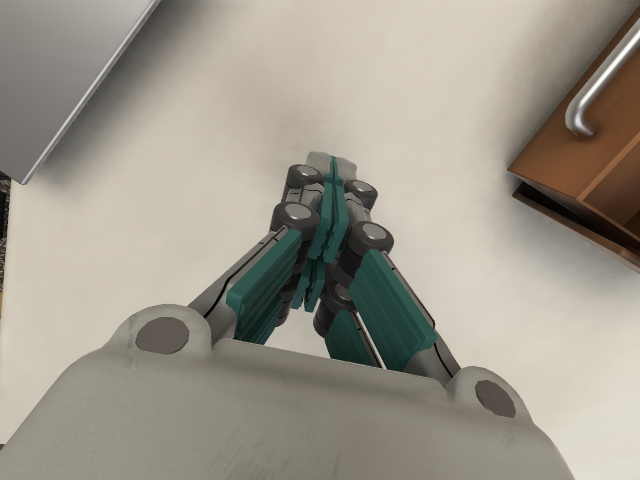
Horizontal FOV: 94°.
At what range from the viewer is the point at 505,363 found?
11.93 inches

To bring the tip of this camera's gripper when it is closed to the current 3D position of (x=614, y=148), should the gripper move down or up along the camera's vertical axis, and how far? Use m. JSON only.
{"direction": "up", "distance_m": 0.030}

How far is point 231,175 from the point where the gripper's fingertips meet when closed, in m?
0.071

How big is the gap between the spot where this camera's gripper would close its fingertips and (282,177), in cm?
5.3

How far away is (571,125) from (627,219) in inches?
5.23

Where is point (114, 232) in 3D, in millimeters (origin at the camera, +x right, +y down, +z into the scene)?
(-135, -5, 196)

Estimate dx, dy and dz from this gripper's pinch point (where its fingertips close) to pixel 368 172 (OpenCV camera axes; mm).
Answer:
(32, -30, 44)

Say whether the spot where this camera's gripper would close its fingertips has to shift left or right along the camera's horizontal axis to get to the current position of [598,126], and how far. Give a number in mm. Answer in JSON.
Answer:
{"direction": "right", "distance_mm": 143}

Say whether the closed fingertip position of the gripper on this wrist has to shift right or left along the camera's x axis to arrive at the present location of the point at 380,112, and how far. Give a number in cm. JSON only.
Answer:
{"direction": "right", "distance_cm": 3.6}

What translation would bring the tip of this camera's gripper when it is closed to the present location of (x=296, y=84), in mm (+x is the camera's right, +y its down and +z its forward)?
(-13, -72, 16)

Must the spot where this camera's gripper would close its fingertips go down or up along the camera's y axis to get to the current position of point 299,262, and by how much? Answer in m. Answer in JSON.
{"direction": "down", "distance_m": 0.021}

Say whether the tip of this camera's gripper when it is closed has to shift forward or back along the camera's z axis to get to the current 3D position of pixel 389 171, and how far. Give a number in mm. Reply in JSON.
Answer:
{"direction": "forward", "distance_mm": 45}

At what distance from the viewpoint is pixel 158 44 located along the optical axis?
0.150 meters

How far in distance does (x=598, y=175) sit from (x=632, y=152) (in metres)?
0.094

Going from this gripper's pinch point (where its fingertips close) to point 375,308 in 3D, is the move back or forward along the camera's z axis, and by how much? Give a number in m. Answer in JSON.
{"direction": "back", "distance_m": 0.064}

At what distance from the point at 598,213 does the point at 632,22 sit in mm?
103

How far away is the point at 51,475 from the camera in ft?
0.104

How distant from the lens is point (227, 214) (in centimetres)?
19.7

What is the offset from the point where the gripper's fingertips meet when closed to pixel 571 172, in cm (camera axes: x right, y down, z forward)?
(13.2, -2.2, 0.8)

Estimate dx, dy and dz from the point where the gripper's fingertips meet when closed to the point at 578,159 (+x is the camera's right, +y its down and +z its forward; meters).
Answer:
(0.135, -0.028, 0.008)
